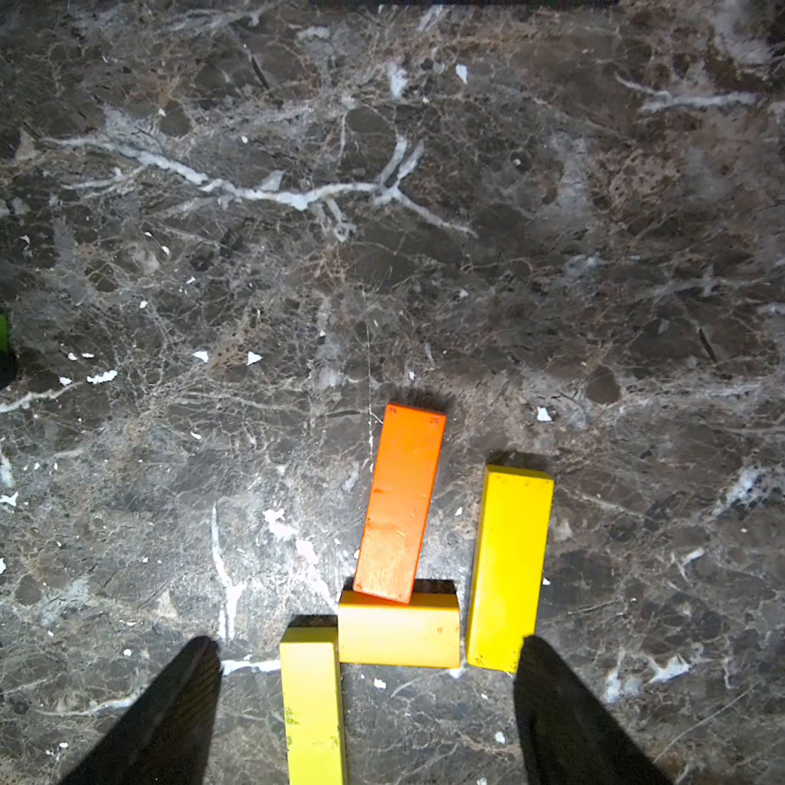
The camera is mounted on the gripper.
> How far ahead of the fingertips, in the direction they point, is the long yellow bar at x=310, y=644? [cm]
about 9 cm
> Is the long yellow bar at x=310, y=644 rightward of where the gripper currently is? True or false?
false
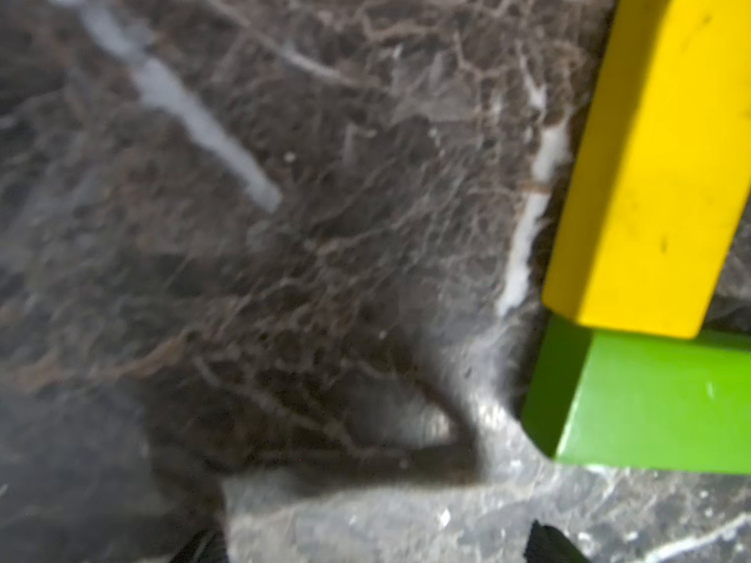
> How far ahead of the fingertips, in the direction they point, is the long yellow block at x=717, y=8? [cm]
about 2 cm
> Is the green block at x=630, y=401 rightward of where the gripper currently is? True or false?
true
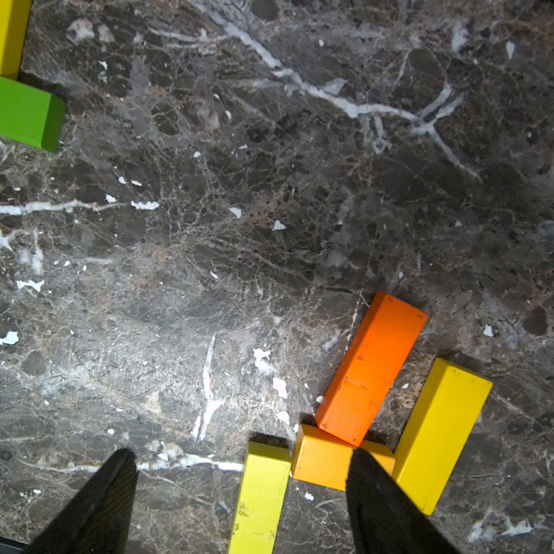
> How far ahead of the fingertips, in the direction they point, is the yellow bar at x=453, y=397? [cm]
about 8 cm
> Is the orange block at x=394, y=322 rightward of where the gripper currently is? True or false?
true
